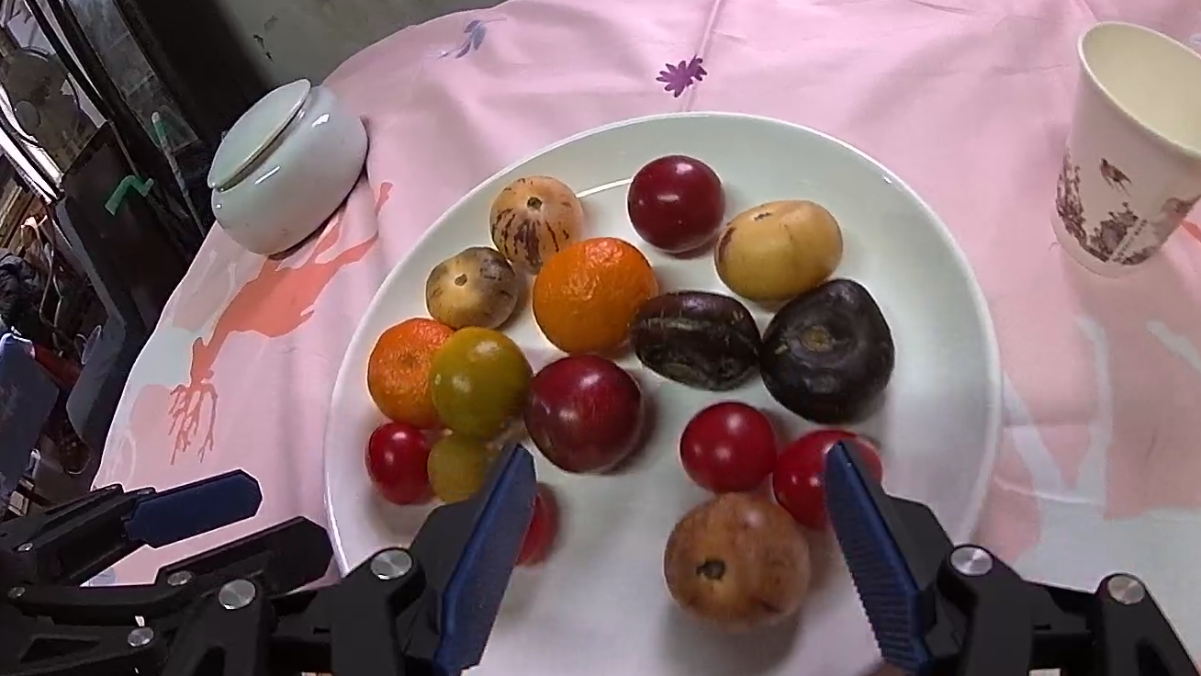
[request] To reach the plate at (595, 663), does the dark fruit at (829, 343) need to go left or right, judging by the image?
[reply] left
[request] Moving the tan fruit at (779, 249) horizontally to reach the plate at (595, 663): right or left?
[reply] left
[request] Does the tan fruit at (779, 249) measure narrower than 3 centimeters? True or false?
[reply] False
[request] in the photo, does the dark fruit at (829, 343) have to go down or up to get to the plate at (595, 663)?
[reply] down
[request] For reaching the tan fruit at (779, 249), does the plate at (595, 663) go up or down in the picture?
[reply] up
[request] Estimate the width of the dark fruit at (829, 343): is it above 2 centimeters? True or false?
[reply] True
